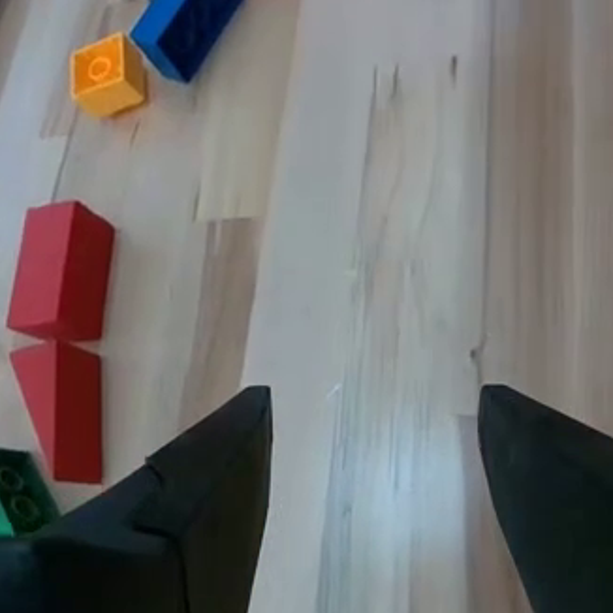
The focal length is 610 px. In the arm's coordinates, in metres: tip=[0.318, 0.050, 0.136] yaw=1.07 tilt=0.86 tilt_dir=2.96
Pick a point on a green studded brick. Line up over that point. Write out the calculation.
Green studded brick: at (4, 504)
Where the gripper would land: (469, 511)
Offset right in the image ≈ -0.183 m
Offset up in the image ≈ 0.007 m
Image right, in the arm's axes = (cos(yaw), sin(yaw)) = (cos(1.07), sin(1.07)) = (0.480, 0.877)
Image up, in the arm's axes = (-sin(yaw), cos(yaw)) = (-0.877, 0.480)
Move = offset right * image right + offset up * image up = -0.183 * (0.480, 0.877) + 0.007 * (-0.877, 0.480) = (-0.094, -0.157) m
New position = tip + move = (0.318, 0.050) + (-0.094, -0.157) = (0.224, -0.107) m
Length of the move = sqrt((-0.094)^2 + (-0.157)^2) = 0.183 m
Lined up before the move (within 0.02 m)? 0.183 >= 0.02, so no
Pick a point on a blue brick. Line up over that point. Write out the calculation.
Blue brick: at (181, 15)
Where the gripper would land: (469, 511)
Offset right in the image ≈ -0.109 m
Offset up in the image ≈ 0.237 m
Image right, in the arm's axes = (cos(yaw), sin(yaw)) = (cos(1.07), sin(1.07)) = (0.480, 0.877)
Image up, in the arm's axes = (-sin(yaw), cos(yaw)) = (-0.877, 0.480)
Move = offset right * image right + offset up * image up = -0.109 * (0.480, 0.877) + 0.237 * (-0.877, 0.480) = (-0.260, 0.018) m
New position = tip + move = (0.318, 0.050) + (-0.260, 0.018) = (0.058, 0.068) m
Length of the move = sqrt((-0.260)^2 + 0.018^2) = 0.261 m
Lined up before the move (within 0.02 m)? 0.261 >= 0.02, so no
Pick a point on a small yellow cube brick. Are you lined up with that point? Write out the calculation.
Small yellow cube brick: at (106, 62)
Where the gripper would land: (469, 511)
Offset right in the image ≈ -0.157 m
Offset up in the image ≈ 0.229 m
Image right, in the arm's axes = (cos(yaw), sin(yaw)) = (cos(1.07), sin(1.07)) = (0.480, 0.877)
Image up, in the arm's axes = (-sin(yaw), cos(yaw)) = (-0.877, 0.480)
Move = offset right * image right + offset up * image up = -0.157 * (0.480, 0.877) + 0.229 * (-0.877, 0.480) = (-0.276, -0.028) m
New position = tip + move = (0.318, 0.050) + (-0.276, -0.028) = (0.042, 0.022) m
Length of the move = sqrt((-0.276)^2 + (-0.028)^2) = 0.277 m
Lined up (within 0.02 m)? 0.277 >= 0.02, so no
